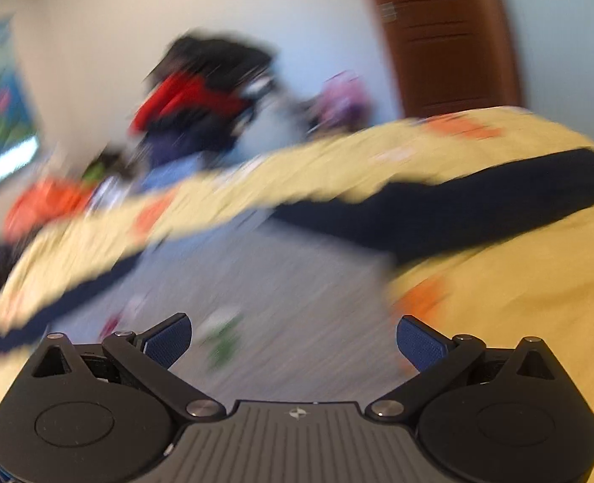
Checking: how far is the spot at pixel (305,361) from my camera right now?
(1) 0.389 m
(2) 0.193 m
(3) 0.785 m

2

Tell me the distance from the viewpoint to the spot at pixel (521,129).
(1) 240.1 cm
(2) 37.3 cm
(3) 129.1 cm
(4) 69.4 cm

2

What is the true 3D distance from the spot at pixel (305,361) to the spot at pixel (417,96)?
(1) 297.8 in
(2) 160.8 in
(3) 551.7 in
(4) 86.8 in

4

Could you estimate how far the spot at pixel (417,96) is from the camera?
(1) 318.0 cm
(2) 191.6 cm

2

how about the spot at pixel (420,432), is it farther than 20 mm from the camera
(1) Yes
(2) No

1

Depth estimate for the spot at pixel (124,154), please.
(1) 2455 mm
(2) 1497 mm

1

